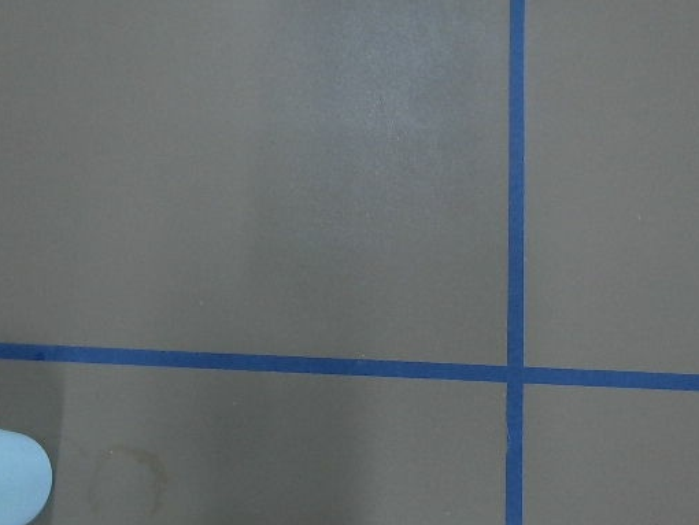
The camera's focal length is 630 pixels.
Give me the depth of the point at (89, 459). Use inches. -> 15.1 in
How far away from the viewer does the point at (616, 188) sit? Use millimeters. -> 404 mm
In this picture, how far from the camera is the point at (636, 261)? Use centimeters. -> 39.4 cm
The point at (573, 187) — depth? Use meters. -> 0.405 m
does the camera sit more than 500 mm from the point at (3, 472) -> no
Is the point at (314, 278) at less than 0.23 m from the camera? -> no
